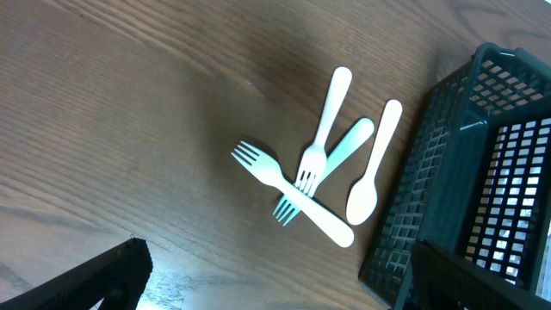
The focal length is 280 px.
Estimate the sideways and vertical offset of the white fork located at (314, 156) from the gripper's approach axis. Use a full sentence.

To line the gripper up with the white fork located at (314, 156) in its own frame, it should move 4.0 cm to the right and 6.0 cm down.

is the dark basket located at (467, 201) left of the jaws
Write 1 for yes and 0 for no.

0

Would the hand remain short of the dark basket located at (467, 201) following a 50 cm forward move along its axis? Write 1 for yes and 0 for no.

0

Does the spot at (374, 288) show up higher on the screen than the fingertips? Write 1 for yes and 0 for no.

0.

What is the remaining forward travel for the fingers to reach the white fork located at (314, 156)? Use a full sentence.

Depth-wise, along the approach, the white fork located at (314, 156) lies in front of the fingers by 19.6 cm.

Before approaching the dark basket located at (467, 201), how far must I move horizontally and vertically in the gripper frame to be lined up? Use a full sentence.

In the gripper frame, pointing the fingers straight at the dark basket located at (467, 201) calls for a shift of 23.4 cm to the right and 12.9 cm down.

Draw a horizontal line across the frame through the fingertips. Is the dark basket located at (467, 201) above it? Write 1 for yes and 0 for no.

1.

